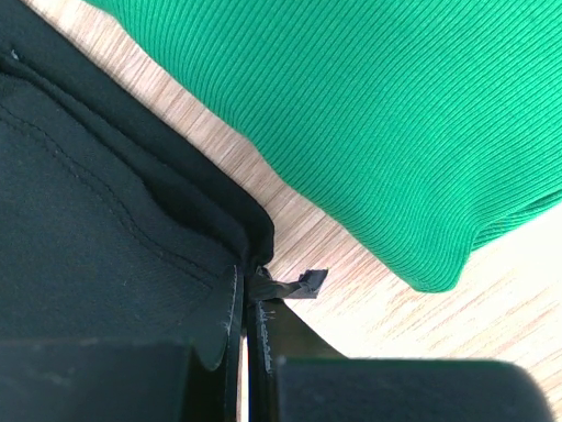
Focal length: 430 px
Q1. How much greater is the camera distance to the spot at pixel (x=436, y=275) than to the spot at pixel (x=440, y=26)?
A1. by 31 mm

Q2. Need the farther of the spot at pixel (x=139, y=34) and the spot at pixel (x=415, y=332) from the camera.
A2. Probably the spot at pixel (x=415, y=332).

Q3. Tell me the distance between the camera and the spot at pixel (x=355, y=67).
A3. The spot at pixel (x=355, y=67) sits about 105 mm away.

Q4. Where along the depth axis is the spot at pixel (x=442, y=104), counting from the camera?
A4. It's 112 mm away.

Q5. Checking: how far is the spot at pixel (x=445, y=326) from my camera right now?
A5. Roughly 157 mm.

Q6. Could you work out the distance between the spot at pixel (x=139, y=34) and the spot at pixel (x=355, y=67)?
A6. Roughly 58 mm.

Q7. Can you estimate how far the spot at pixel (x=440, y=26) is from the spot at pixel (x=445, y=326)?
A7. Roughly 103 mm in a straight line.

